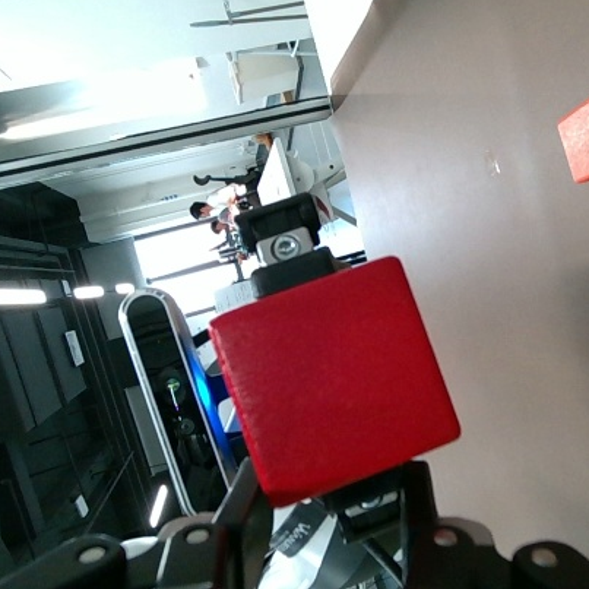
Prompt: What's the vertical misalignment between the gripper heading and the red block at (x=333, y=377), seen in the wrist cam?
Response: 3.5 cm up

